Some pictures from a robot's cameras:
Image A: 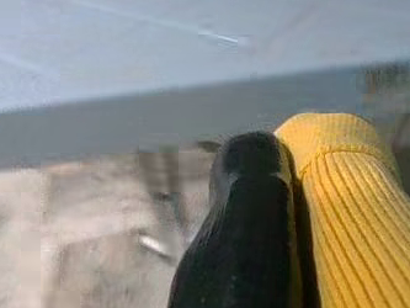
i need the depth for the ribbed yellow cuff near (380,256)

About 60mm

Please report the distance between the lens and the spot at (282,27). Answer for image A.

About 379mm

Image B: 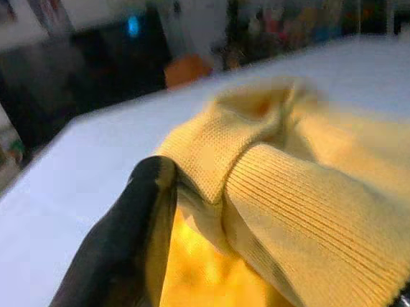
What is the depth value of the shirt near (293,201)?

About 70mm

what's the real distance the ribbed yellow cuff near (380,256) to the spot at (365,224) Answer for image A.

About 5mm

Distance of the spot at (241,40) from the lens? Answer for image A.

About 363mm

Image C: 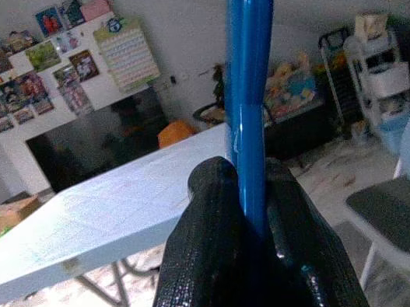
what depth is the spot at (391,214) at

About 796mm

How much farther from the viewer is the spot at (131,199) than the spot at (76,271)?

About 198mm

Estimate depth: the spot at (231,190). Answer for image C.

About 73mm

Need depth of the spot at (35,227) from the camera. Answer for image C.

About 899mm

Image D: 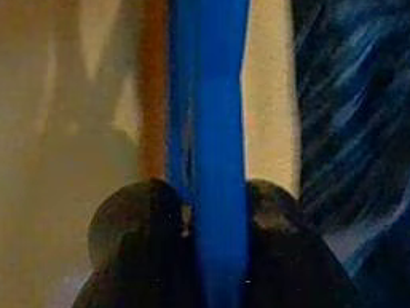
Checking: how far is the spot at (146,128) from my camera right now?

About 147mm

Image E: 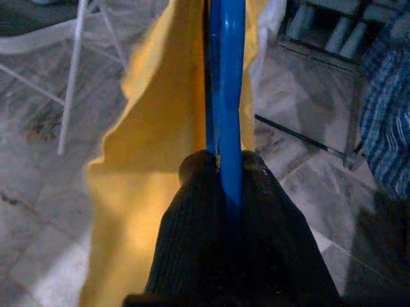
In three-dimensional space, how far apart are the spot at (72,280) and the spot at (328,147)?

About 1025mm

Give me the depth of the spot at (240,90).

About 72mm

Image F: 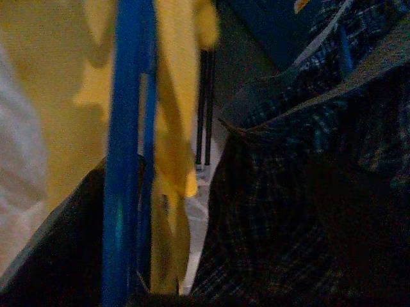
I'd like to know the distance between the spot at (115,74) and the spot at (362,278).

About 80mm

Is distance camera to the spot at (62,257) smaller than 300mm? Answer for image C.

No

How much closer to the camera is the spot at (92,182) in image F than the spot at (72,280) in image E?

627mm

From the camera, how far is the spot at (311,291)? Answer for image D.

About 70mm

